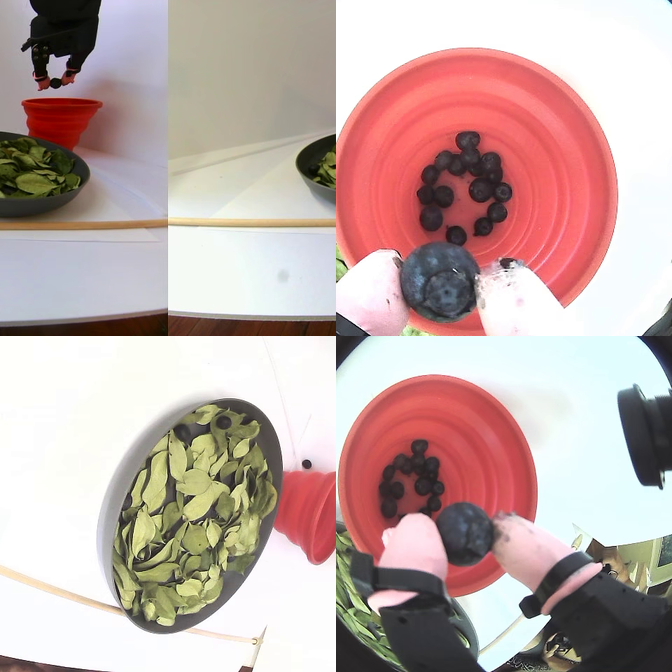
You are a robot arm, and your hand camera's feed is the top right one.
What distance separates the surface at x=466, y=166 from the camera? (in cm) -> It's 20.5 cm away.
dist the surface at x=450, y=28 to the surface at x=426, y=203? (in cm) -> Close to 11.1 cm.
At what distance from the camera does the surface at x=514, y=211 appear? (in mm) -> 213 mm from the camera.
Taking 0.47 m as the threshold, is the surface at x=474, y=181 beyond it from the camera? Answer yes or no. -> No
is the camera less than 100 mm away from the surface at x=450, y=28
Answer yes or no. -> No
